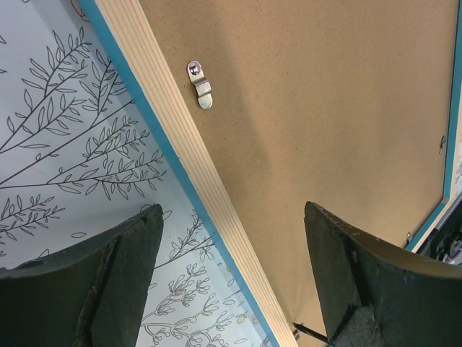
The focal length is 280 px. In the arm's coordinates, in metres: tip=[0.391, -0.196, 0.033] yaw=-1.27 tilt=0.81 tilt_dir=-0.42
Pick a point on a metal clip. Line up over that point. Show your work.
Metal clip: at (198, 79)
Where the gripper would land: (225, 207)
Gap right in the image ≈ -0.011 m
Gap up in the image ≈ 0.065 m
Image right, in the arm's axes = (cos(yaw), sin(yaw)) = (cos(-1.27), sin(-1.27)) = (0.296, -0.955)
Image up, in the arm's axes = (-sin(yaw), cos(yaw)) = (0.955, 0.296)
Move = gap right * image right + gap up * image up = -0.011 * (0.296, -0.955) + 0.065 * (0.955, 0.296) = (0.059, 0.030) m
Goal = tip + move = (0.391, -0.196) + (0.059, 0.030) = (0.450, -0.166) m
Distance to move = sqrt(0.059^2 + 0.030^2) = 0.066 m
Already lined up (within 0.02 m)? 0.066 >= 0.02, so no
